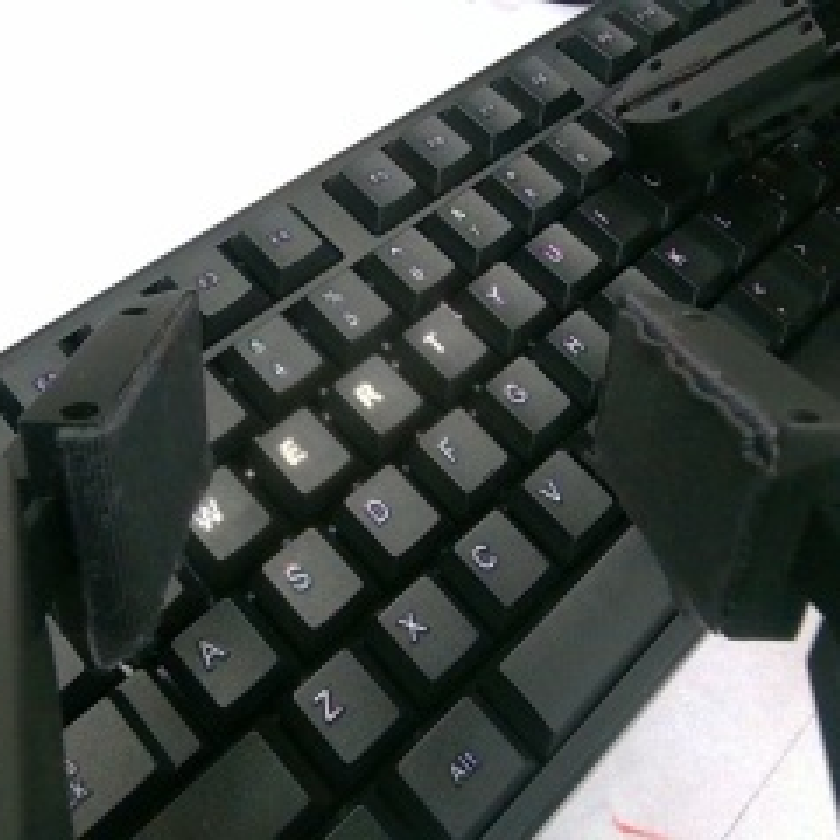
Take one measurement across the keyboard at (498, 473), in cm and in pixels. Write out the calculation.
Physical size ~ 13.0 cm
Opposite edges: (317, 168), (636, 707)
Apparent size = sqrt((636 - 317)**2 + (707 - 168)**2) = 626 px
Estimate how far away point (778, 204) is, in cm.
18.4
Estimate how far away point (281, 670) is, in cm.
12.5
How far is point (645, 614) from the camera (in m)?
0.136
